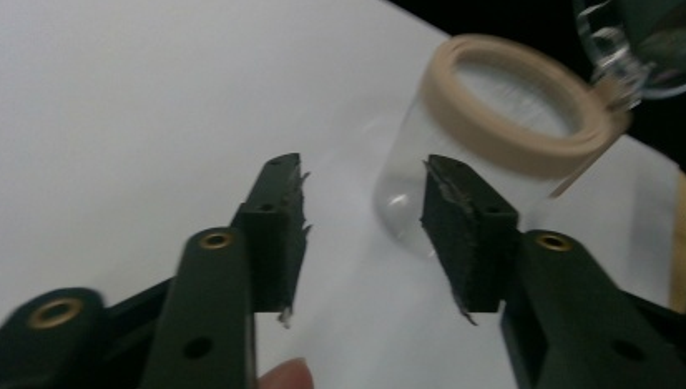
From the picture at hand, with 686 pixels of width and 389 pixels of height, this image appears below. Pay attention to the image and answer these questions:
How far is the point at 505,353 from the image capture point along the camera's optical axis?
178mm

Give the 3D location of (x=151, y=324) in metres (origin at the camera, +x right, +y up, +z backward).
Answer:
(-0.036, -0.025, -0.067)

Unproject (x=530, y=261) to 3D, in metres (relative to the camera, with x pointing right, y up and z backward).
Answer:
(0.036, -0.013, -0.068)

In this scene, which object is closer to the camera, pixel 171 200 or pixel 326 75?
pixel 171 200

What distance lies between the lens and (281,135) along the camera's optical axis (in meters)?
0.237

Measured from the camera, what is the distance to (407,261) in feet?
0.653

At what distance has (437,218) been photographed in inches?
3.81

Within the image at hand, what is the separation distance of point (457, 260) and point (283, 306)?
1.66 inches

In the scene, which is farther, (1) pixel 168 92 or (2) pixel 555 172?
(1) pixel 168 92

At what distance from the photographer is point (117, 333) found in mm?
63

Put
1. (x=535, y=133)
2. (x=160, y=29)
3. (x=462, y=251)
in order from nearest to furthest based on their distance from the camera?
(x=462, y=251)
(x=535, y=133)
(x=160, y=29)

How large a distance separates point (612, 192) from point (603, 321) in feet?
0.937

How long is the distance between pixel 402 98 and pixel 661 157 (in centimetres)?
25.1

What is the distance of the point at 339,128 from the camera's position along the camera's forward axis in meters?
0.254

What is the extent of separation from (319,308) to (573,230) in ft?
0.612

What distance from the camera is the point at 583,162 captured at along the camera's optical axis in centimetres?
14.5

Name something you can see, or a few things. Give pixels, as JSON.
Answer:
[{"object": "jar", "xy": [485, 168]}]

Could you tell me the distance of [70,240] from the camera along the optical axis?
0.542 feet
